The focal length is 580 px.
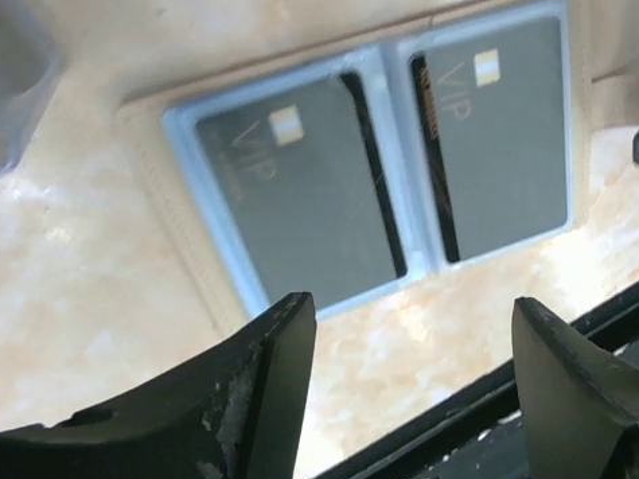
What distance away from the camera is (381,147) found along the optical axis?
19.9cm

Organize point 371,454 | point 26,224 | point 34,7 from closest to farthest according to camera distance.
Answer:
point 34,7 → point 26,224 → point 371,454

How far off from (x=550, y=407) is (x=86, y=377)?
18.6 cm

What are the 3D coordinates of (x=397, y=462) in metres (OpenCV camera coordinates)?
(0.042, 0.118, 0.304)

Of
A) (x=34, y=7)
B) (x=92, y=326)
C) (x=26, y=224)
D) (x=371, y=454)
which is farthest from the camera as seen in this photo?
(x=371, y=454)

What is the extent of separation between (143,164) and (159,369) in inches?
3.41

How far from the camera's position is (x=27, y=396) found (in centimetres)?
23.3

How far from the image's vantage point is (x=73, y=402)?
24.0cm

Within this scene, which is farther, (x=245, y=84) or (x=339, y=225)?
(x=339, y=225)

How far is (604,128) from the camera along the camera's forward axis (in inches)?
8.65

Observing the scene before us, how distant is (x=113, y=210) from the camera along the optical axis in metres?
0.20

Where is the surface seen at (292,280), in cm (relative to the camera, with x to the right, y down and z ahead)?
(-0.9, 1.5, 21.8)

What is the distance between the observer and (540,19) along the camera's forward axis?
19.1cm

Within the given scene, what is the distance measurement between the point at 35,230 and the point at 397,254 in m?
0.12

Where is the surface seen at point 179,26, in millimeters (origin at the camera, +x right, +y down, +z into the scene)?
(-40, -62, 176)

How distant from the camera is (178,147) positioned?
187 mm

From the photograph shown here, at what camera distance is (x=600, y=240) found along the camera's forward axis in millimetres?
249

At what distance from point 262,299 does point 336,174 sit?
55 millimetres

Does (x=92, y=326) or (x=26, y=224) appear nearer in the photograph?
(x=26, y=224)

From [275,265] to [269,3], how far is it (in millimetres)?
88

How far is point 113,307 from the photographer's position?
0.723ft

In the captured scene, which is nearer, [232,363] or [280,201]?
[232,363]
